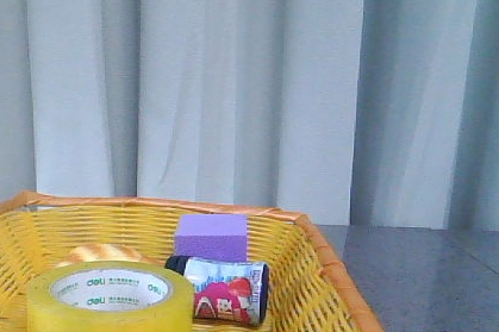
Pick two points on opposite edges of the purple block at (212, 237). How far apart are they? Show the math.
True size ≈ 5.7 cm
Edge pixels: (175, 237), (247, 237)
Size in the image = 247 - 175 = 72 px
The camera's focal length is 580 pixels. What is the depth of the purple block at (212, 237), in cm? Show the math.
Depth = focal length × true size / size in the image = 580 × 5.7 / 72 = 45.9 cm
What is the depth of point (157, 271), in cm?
41.8
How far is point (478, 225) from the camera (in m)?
0.764
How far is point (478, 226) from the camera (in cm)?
76.4
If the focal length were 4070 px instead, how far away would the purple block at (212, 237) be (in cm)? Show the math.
Depth = focal length × true size / size in the image = 4070 × 5.7 / 72 = 322.2 cm
